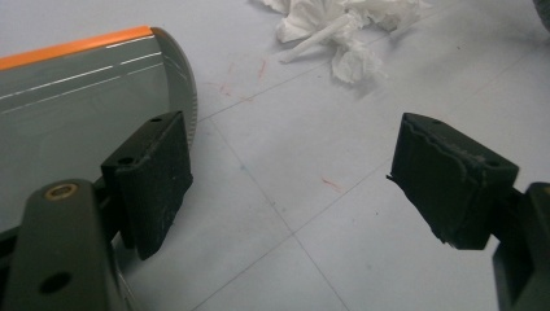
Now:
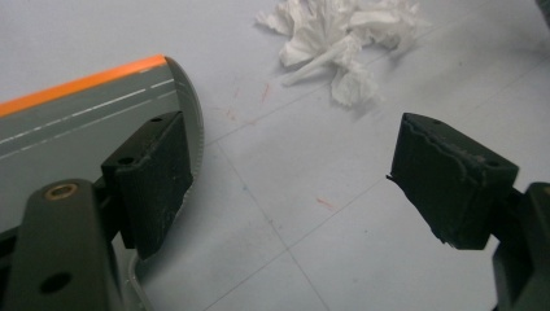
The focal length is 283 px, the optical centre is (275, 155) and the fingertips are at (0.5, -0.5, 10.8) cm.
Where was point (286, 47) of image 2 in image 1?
[282, 22]
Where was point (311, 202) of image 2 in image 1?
[317, 183]
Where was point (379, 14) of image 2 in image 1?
out of view
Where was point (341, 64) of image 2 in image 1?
[342, 40]
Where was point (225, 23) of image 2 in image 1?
out of view
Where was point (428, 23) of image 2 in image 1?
[427, 5]
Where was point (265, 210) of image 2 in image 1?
[266, 191]
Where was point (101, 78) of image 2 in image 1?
[76, 47]
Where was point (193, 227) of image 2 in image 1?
[185, 210]
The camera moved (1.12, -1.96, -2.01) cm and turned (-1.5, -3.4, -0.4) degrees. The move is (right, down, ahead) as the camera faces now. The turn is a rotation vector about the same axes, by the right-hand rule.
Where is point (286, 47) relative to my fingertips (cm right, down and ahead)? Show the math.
Match in image 1: (282, 22)
Lens distortion: small
With the camera's turn undone = (282, 22) rotated by (1.5, 3.4, 0.4) degrees = (300, 12)
Shift in y = 12 - 47 = -35 px
Pixels from centre = 12 - 155 = -143 px
Depth = (focal length · move down - pixels from centre · move ahead) / shift = (283 · (-1.96) - (-143) · (-2.01)) / (-35) = (-554.68 - 287.43) / (-35) = -842.11 / (-35) = 24.1 cm
Right of the camera = (x - centre x) · depth / focal length = (286 - 275) · 24.1 / 283 = 0.9 cm
Down from the camera = (y - centre y) · depth / focal length = (47 - 155) · 24.1 / 283 = -9.2 cm
Offset = (right, down, depth) - fingertips = (0.9, -9.2, 24.1) - (0.5, -0.5, 10.8) = (0.4, -8.7, 13.3) cm
Between the fingers? no
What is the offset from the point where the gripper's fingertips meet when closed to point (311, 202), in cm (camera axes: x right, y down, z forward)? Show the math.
Match in image 1: (317, 183)
Lens distortion: small
With the camera's turn undone = (317, 183) rotated by (1.5, 3.4, 0.4) degrees = (334, 176)
Shift in y = 176 - 202 = -26 px
Pixels from centre = 176 - 155 = 21 px
Depth = (focal length · move down - pixels from centre · move ahead) / shift = (283 · (-1.96) - 21 · (-2.01)) / (-26) = (-554.68 - (-42.21)) / (-26) = -512.47 / (-26) = 19.7 cm
Right of the camera = (x - centre x) · depth / focal length = (311 - 275) · 19.7 / 283 = 2.5 cm
Down from the camera = (y - centre y) · depth / focal length = (202 - 155) · 19.7 / 283 = 3.3 cm
Offset = (right, down, depth) - fingertips = (2.5, 3.3, 19.7) - (0.5, -0.5, 10.8) = (2.0, 3.8, 8.9) cm
Between the fingers? no
